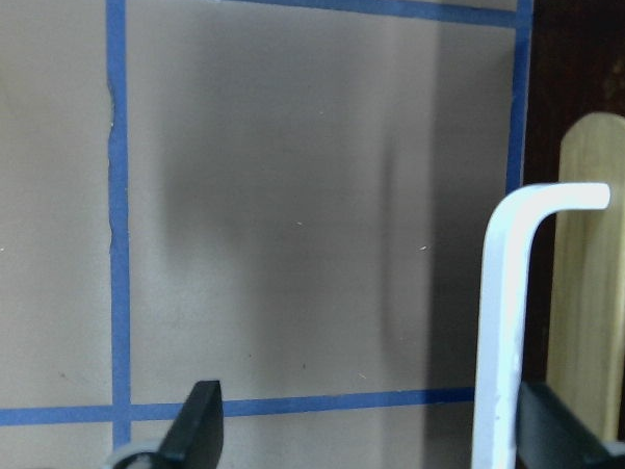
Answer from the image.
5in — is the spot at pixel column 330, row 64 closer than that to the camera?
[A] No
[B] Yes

A

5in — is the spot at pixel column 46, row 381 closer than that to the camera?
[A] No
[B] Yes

A

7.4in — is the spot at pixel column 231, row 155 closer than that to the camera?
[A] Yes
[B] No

B

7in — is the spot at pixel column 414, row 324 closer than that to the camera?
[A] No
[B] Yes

A

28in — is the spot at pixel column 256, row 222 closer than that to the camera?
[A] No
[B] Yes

B

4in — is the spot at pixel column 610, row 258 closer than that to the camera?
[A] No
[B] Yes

A

